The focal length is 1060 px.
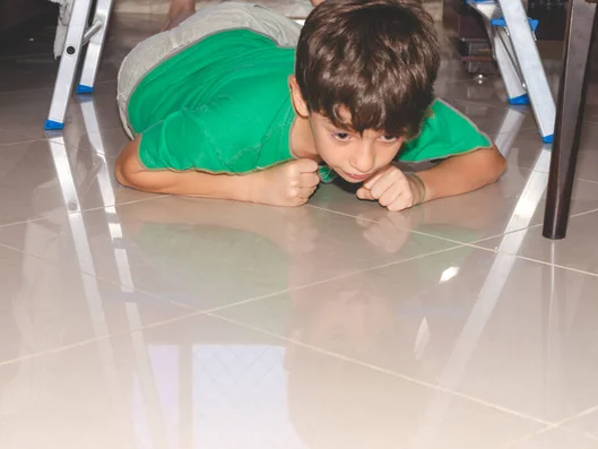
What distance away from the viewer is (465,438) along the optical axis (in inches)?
36.1

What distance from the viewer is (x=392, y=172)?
1.59 meters

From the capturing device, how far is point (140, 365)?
1052 millimetres

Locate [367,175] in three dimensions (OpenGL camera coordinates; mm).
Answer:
(97, 68, -1485)

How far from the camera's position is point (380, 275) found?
1.33 meters

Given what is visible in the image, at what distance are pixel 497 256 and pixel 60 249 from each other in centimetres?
58

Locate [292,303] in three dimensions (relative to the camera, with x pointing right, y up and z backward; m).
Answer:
(-0.01, -0.09, -1.23)

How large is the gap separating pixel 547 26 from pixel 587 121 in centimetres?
72

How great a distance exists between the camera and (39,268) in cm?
133

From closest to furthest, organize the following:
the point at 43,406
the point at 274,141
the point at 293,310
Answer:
1. the point at 43,406
2. the point at 293,310
3. the point at 274,141

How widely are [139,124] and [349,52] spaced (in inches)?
25.0

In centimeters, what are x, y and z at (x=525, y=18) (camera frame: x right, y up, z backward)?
(43, 39, -202)

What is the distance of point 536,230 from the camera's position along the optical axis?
152 centimetres

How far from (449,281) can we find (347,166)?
8.8 inches

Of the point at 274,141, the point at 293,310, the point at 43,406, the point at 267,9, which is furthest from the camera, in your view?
the point at 267,9

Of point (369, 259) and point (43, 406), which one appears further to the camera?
point (369, 259)

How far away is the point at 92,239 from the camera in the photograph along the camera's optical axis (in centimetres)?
145

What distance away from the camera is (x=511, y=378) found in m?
1.03

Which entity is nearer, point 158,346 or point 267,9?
point 158,346

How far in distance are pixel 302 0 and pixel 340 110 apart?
126 inches

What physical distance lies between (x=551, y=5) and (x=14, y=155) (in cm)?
164

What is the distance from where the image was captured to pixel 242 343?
1.11 meters

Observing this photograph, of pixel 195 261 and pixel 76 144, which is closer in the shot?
pixel 195 261
